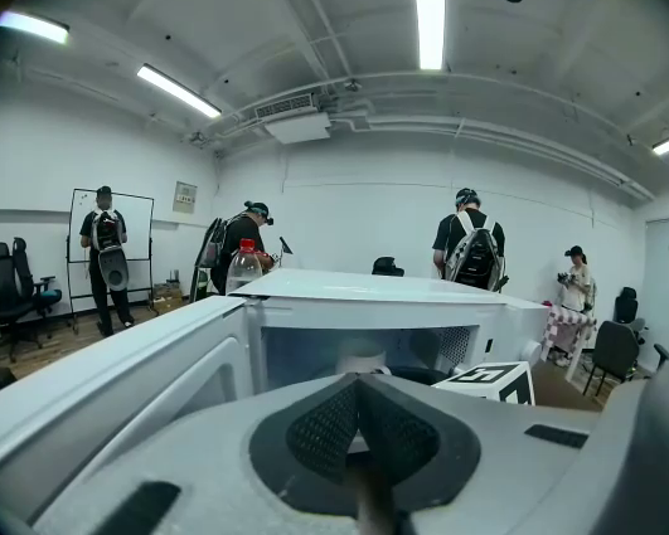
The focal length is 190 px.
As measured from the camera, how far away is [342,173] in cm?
260.4

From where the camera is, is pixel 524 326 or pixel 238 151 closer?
pixel 524 326

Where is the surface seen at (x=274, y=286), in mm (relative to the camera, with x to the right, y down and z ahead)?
(-69, 21, 214)

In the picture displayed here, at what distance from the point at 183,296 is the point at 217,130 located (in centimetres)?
295.4

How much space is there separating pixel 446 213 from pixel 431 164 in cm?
70.4

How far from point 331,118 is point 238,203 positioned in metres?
2.140

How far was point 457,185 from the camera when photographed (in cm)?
206.7

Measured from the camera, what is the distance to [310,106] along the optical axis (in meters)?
1.922

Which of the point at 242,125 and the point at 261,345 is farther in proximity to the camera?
the point at 242,125

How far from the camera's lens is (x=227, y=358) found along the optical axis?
0.401ft

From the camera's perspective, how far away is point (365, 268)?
99.37 inches

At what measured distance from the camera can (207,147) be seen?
9.985 ft

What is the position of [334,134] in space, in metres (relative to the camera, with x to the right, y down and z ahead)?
(-0.039, -2.056, 2.632)

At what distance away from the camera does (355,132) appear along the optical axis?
99.15 inches

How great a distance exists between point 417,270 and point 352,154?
74.23 inches

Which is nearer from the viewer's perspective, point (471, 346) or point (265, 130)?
point (471, 346)

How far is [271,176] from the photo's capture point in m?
3.007

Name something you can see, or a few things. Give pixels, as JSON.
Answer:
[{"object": "cup", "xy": [363, 360]}]
